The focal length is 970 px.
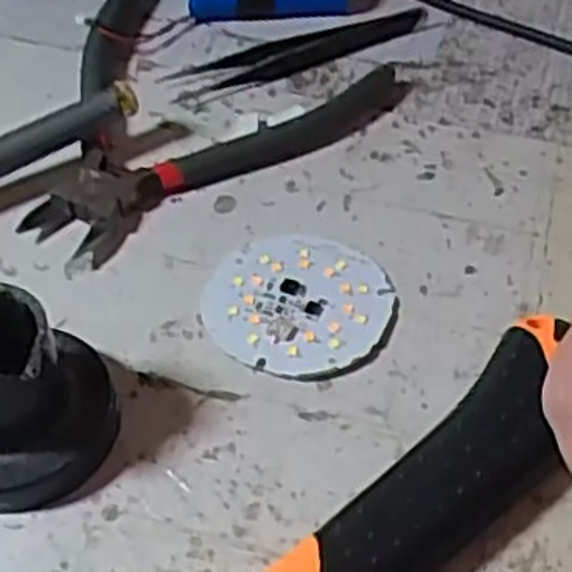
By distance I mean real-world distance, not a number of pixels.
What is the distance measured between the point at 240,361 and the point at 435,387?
6.2 centimetres

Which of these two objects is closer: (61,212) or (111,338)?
(111,338)

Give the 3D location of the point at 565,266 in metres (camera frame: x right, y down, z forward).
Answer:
(0.097, -0.007, 0.332)

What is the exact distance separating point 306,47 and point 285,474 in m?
0.197

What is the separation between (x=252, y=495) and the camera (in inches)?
10.90

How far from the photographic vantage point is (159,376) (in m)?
0.305

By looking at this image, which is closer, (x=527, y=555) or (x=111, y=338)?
(x=527, y=555)

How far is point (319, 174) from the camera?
0.362m

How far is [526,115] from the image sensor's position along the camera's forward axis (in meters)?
0.386

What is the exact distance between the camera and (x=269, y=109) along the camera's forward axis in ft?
1.279

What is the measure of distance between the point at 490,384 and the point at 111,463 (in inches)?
4.43

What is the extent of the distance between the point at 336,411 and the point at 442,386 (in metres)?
0.035

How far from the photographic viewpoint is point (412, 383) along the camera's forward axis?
0.990ft

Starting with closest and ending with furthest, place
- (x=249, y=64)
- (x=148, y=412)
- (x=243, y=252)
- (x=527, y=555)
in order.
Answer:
1. (x=527, y=555)
2. (x=148, y=412)
3. (x=243, y=252)
4. (x=249, y=64)

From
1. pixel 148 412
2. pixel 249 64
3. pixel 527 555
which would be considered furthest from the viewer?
pixel 249 64

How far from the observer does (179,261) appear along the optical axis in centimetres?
33.8

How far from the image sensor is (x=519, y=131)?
37.9 cm

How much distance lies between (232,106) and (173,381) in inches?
5.27

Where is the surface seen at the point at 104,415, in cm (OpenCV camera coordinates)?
(-5.3, 3.8, 29.0)

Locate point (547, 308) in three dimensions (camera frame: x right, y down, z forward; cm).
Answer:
(8.8, 0.7, 32.2)

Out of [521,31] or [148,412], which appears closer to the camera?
[148,412]

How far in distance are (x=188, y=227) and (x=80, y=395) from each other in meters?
0.082

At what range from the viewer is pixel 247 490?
0.278m
